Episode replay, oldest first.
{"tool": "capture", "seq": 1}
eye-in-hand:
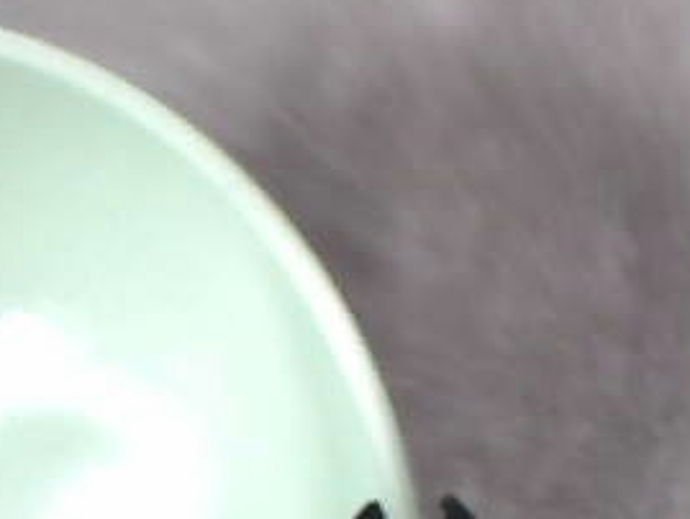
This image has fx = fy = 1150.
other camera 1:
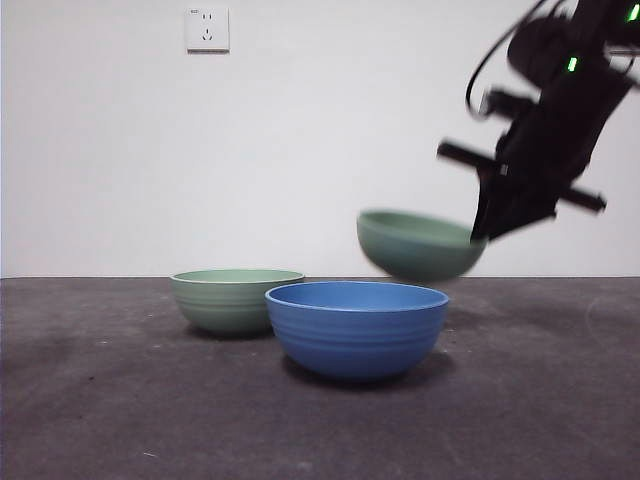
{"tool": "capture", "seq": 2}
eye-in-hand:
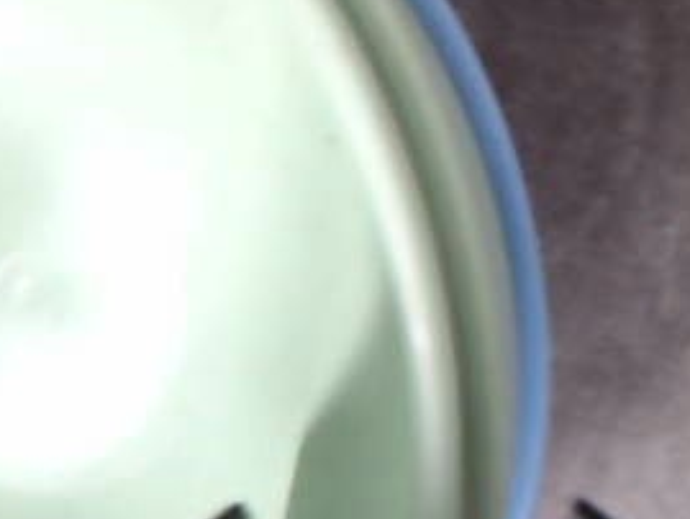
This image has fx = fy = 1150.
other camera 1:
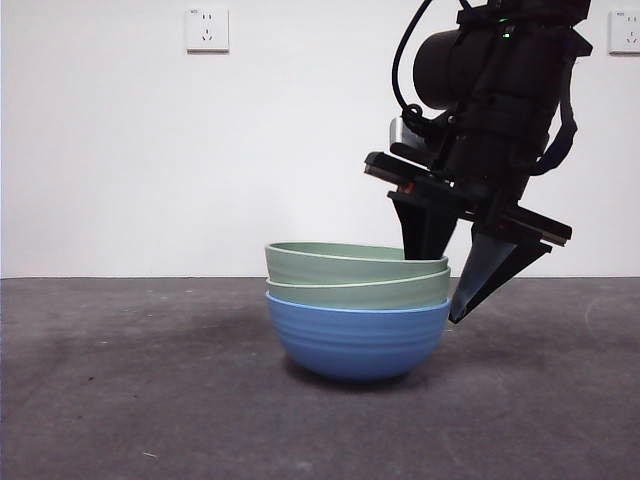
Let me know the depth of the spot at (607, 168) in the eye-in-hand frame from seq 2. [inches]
6.3

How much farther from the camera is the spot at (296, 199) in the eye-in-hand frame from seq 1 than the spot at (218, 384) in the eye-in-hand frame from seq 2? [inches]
3.7

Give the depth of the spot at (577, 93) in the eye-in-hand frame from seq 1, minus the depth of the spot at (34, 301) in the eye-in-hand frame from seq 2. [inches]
2.6

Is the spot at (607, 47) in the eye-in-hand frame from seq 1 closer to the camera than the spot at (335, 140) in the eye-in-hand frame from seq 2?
No

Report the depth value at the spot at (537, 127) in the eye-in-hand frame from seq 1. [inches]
9.4

